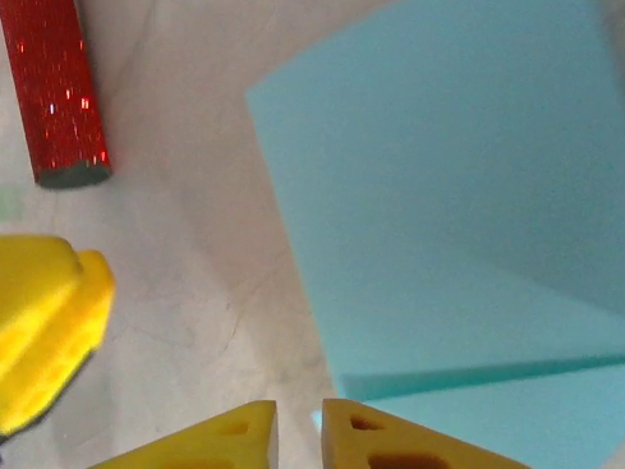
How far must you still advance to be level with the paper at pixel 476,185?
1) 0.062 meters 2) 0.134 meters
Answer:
1)
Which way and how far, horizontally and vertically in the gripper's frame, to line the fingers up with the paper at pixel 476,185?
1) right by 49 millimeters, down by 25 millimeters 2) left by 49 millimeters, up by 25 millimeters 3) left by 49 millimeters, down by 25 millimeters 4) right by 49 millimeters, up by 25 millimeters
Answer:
4)
